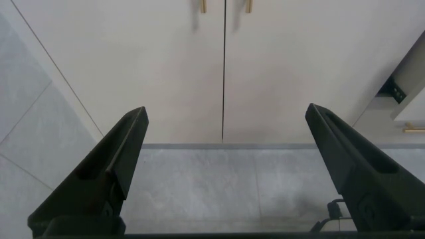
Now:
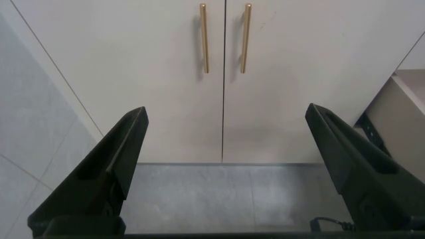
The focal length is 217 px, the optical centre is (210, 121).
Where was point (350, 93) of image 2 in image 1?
[375, 47]
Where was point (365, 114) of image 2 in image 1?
[389, 79]
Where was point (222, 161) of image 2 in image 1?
[222, 142]
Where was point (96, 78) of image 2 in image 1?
[68, 26]
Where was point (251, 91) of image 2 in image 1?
[257, 45]
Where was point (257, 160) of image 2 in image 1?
[262, 140]
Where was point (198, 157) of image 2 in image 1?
[195, 135]
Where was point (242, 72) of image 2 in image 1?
[247, 12]
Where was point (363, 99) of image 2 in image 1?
[390, 57]
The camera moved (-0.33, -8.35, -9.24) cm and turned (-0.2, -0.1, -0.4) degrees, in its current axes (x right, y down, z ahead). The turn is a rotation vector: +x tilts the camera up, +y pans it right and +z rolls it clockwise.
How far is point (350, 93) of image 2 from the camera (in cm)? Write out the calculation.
Match in image 1: (375, 47)
Lens distortion: small
Corrected for the turn = (375, 47) rotated by (0.2, 0.1, 0.4) degrees = (376, 47)
Parallax in y = 47 - 93 = -46 px
Pixels from centre = 47 - 121 = -74 px
Depth = (focal length * move down - pixels from centre * move ahead) / parallax = (217 * (-8.35) - (-74) * (-9.24)) / (-46) = (-1811.95 - 683.76) / (-46) = -2495.71 / (-46) = 54.3 cm
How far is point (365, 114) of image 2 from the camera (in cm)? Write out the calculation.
Match in image 1: (389, 79)
Lens distortion: too large to triangulate
Estimated depth: about 61.5 cm
